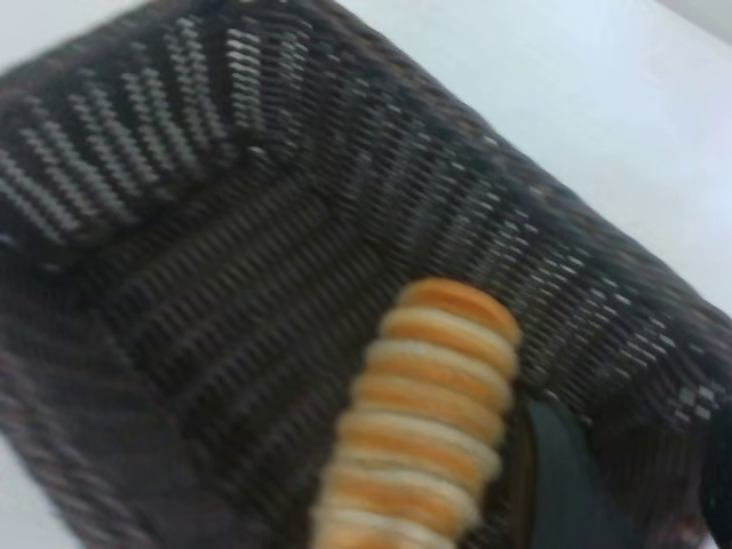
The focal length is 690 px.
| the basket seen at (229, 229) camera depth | 346 millimetres. |
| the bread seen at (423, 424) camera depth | 254 millimetres. |
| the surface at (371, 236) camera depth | 338 millimetres. |
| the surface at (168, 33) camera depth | 283 millimetres. |
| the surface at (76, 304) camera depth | 315 millimetres. |
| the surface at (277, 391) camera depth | 309 millimetres. |
